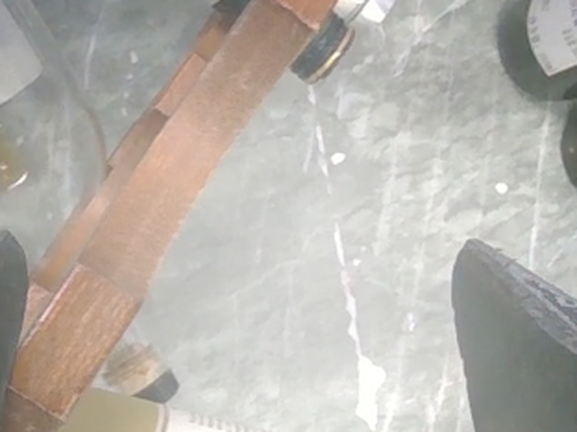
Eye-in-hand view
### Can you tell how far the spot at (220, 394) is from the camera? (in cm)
Approximately 42.2 cm

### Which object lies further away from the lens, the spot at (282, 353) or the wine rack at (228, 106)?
The spot at (282, 353)

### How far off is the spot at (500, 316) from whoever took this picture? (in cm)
Approximately 11.9 cm

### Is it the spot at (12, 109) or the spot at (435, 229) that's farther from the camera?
The spot at (435, 229)

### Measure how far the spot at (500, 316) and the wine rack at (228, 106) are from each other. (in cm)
Approximately 8.6 cm

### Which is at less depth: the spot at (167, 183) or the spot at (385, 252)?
The spot at (167, 183)

